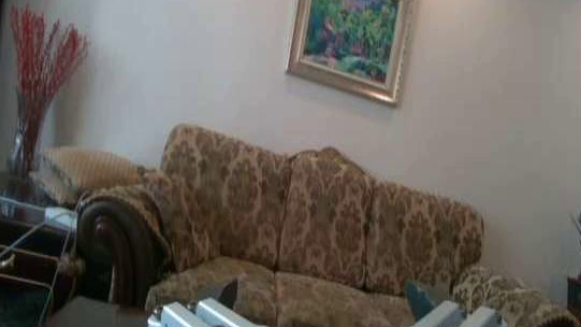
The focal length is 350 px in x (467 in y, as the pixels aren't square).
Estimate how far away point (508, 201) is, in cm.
255.4
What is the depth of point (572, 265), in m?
2.62
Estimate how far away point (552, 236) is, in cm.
259.7
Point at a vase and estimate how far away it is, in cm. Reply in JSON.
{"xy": [29, 115], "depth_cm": 199.3}
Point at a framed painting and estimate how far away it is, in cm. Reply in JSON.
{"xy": [349, 42], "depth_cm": 239.3}
